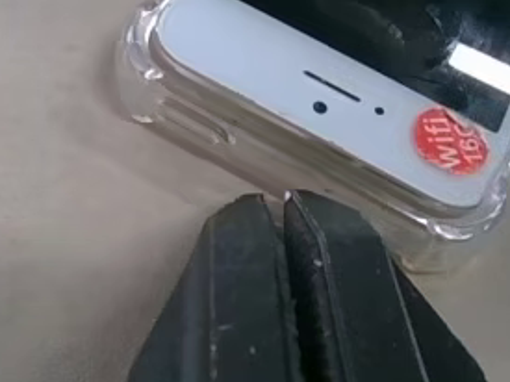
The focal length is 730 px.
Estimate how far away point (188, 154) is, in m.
0.11
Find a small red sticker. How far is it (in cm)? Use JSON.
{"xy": [451, 143], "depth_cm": 10.4}
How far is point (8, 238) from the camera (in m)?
0.10
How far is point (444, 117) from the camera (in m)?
0.11
